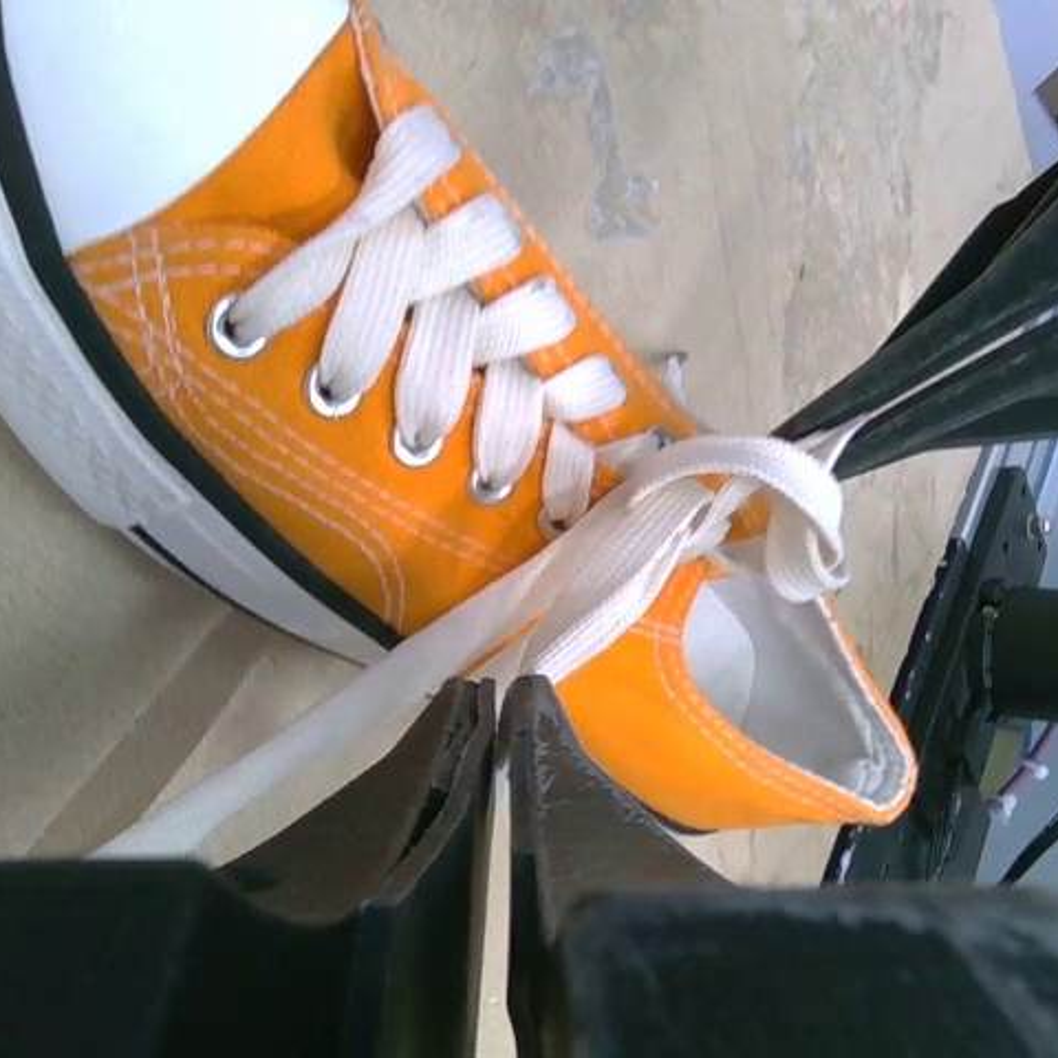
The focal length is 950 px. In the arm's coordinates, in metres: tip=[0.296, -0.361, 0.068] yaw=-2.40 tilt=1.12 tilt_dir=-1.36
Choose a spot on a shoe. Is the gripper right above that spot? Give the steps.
Shoe: pixel (294, 353)
Going straight down, the gripper lands at: (303, 675)
Error right in the picture ≈ -0.028 m
Error up in the picture ≈ 0.052 m
Picture right, in the arm's axes = (cos(yaw), sin(yaw)) = (cos(-2.40), sin(-2.40)) = (-0.737, -0.675)
Picture up, in the arm's axes = (-sin(yaw), cos(yaw)) = (0.675, -0.737)
Move = error right × picture right + error up × picture up = -0.028 × (-0.737, -0.675) + 0.052 × (0.675, -0.737) = (0.056, -0.019) m
Target = tip + move = (0.296, -0.361) + (0.056, -0.019) = (0.352, -0.380) m
Distance to move = √(0.056² + (-0.019)²) = 0.059 m
Lined up (within 0.02 m)? 0.059 ≥ 0.02, so no
